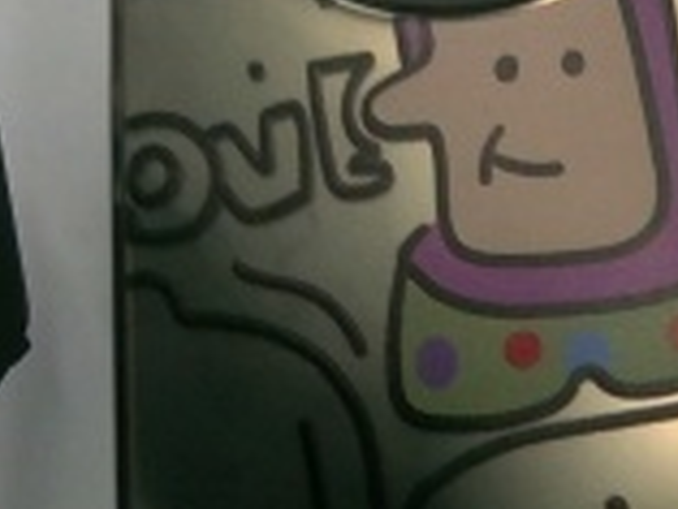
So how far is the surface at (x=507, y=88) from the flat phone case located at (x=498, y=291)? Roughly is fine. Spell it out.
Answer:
two centimetres
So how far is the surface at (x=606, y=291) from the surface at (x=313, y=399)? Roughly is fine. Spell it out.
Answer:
three centimetres
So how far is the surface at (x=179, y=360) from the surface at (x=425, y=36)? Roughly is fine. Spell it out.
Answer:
four centimetres
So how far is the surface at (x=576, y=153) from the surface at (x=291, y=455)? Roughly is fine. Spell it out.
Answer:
four centimetres
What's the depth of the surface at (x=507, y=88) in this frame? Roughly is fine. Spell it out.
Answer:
nine centimetres
